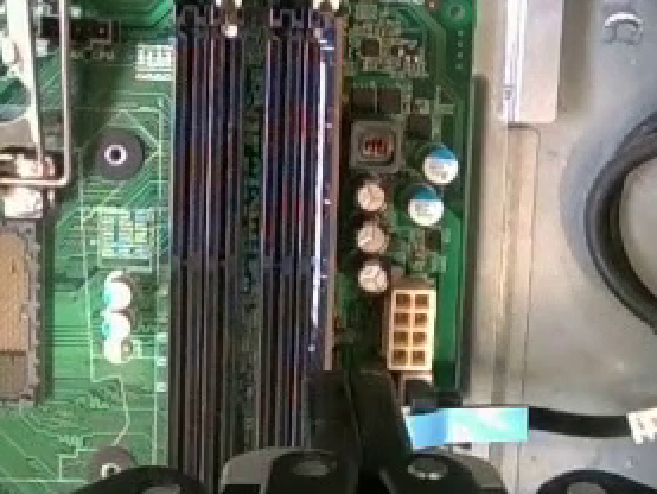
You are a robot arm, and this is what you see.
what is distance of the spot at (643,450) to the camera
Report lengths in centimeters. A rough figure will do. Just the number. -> 25
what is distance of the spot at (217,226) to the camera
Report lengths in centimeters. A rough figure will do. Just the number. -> 21
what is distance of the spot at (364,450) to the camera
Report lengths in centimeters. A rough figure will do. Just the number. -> 13
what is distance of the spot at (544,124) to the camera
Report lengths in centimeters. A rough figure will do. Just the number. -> 23
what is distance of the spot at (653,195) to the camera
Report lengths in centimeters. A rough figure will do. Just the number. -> 24
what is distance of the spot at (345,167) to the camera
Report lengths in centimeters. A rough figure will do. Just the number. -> 21
